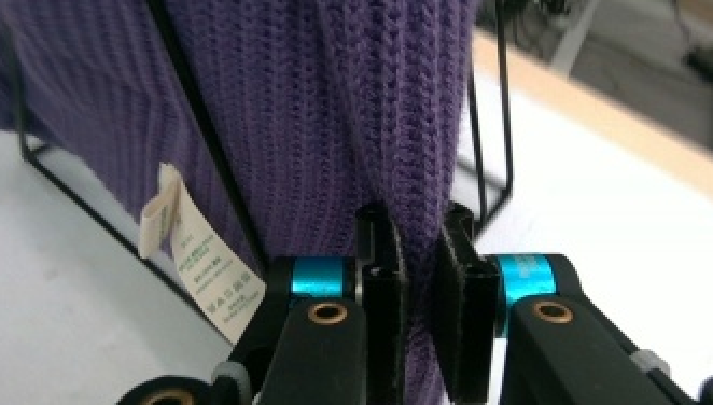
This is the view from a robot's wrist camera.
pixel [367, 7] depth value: 7 centimetres
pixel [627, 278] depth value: 23 centimetres
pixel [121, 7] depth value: 11 centimetres
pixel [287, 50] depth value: 9 centimetres
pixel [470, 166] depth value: 27 centimetres
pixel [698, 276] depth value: 24 centimetres
